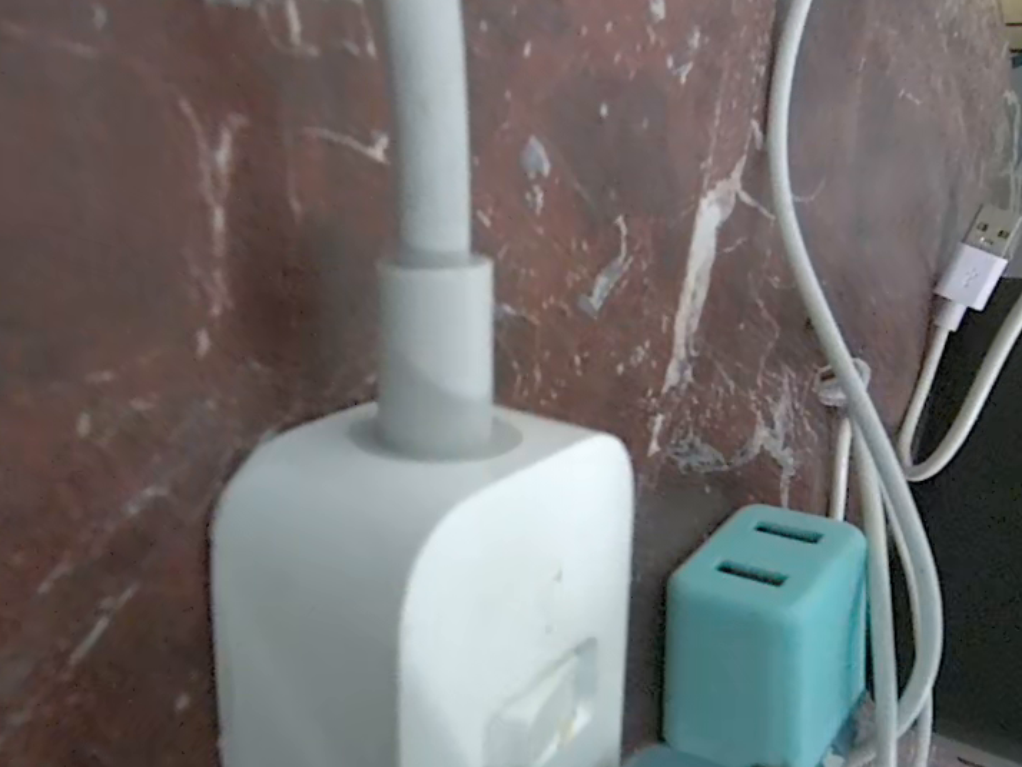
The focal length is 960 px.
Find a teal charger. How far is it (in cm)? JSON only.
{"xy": [767, 595], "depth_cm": 16.7}
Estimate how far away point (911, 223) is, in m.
0.27
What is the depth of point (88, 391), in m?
0.08
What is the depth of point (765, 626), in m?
0.16
